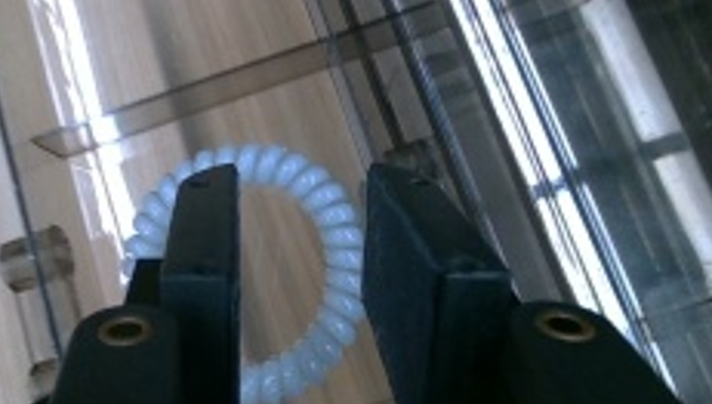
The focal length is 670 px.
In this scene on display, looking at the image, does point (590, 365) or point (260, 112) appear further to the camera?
point (260, 112)

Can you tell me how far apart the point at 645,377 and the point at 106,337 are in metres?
0.052

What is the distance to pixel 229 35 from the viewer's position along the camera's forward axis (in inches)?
8.73

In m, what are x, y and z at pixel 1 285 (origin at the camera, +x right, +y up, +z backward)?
(-0.115, -0.027, -0.203)

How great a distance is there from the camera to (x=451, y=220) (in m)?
0.088

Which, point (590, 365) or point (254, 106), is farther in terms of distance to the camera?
point (254, 106)

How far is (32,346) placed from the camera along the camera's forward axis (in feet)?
0.645

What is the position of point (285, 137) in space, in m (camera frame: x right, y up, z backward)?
(-0.024, 0.021, -0.218)

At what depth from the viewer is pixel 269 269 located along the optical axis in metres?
0.212

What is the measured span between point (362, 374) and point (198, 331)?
0.144m

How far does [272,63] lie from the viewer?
0.221 metres

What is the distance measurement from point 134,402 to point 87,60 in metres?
0.187

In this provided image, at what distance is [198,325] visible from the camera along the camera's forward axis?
7.3cm

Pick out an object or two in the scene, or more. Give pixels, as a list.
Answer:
- smoky see-through organiser box (57, 134)
- pale blue spiral hair tie (331, 217)

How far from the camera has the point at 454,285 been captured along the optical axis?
0.076 m

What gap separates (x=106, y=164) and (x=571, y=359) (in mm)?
177

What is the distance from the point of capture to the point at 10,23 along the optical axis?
0.216 meters
